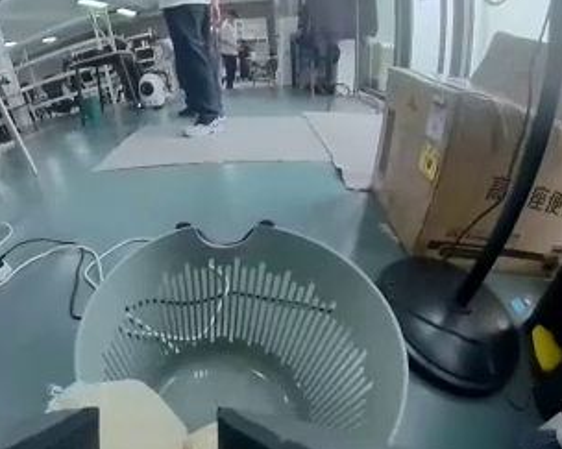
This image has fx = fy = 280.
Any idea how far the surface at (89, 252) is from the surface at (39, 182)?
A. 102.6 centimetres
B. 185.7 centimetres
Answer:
A
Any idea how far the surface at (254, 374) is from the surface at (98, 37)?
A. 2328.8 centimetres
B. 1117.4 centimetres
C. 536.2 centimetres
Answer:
C
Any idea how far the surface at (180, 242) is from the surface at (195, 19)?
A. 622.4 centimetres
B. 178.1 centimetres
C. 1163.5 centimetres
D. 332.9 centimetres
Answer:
B
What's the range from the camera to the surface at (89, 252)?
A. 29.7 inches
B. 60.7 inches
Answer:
A
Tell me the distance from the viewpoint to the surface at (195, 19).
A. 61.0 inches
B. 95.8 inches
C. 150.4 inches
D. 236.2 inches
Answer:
A
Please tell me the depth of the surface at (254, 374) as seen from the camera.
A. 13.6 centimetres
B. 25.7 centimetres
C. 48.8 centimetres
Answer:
C
